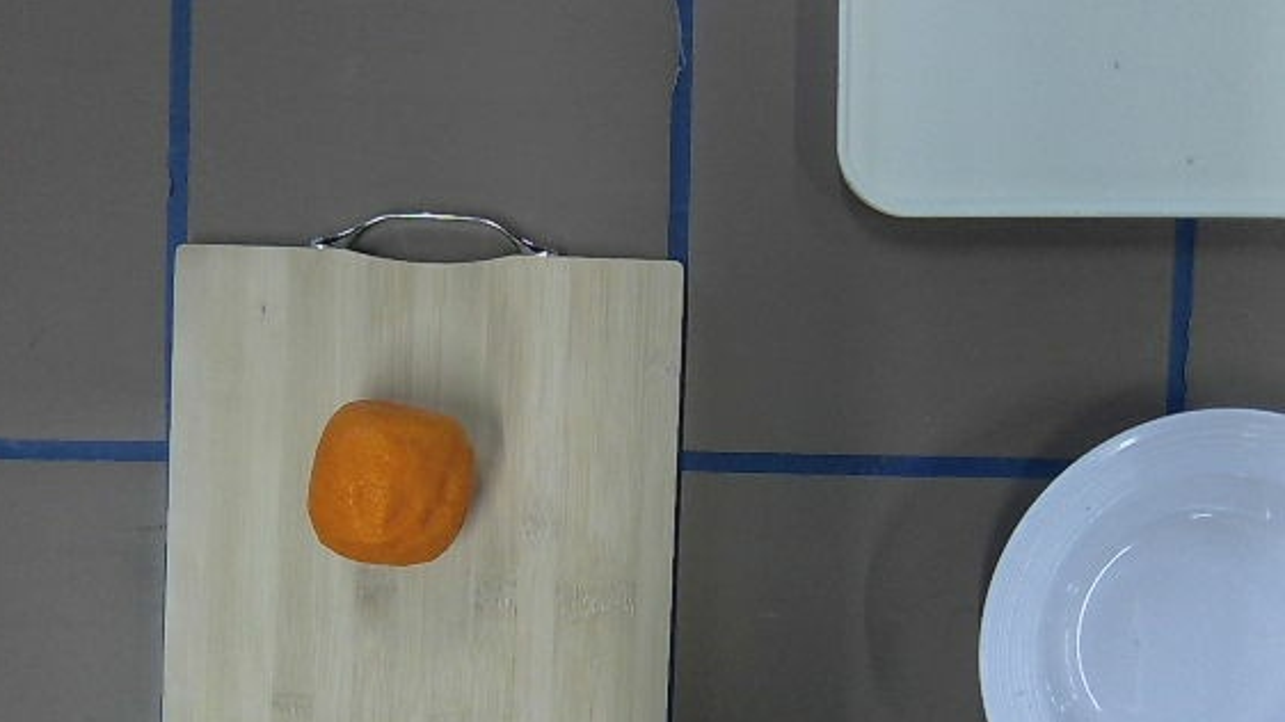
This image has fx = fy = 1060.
[request] open gripper how much for the orange located at (394, 476)?
[reply] 0.069 metres
[request] If you measured straight from the orange located at (394, 476) to the white round plate located at (1135, 602) with a ruler, what would you get?
[reply] 0.358 metres
[request] I want the one farther from the camera, the white round plate located at (1135, 602) or the orange located at (394, 476).
[reply] the white round plate
